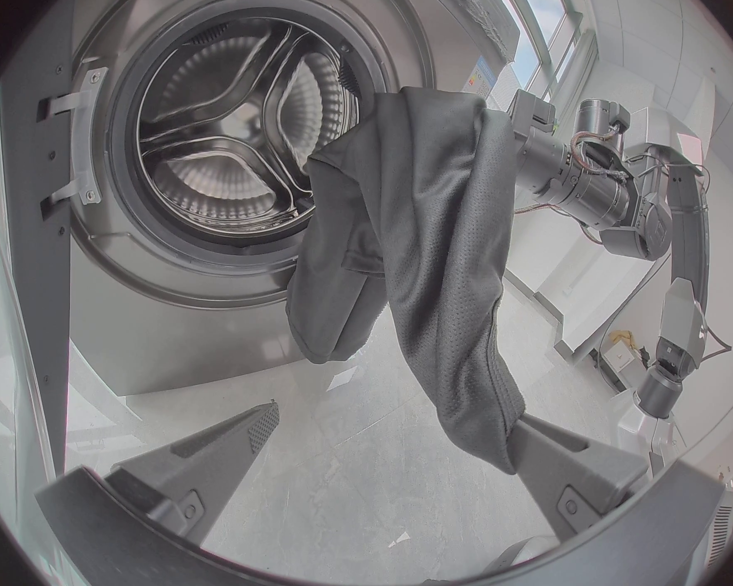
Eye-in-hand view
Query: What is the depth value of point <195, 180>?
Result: About 374 millimetres
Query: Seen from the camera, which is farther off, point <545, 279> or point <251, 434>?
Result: Point <545, 279>
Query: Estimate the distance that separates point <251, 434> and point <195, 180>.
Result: About 547 millimetres
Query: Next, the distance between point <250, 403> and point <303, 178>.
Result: About 527 millimetres
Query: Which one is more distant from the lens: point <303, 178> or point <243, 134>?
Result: Point <303, 178>
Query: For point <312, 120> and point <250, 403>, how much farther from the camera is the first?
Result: About 69 millimetres
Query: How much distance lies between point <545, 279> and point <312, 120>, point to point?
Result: About 2403 millimetres
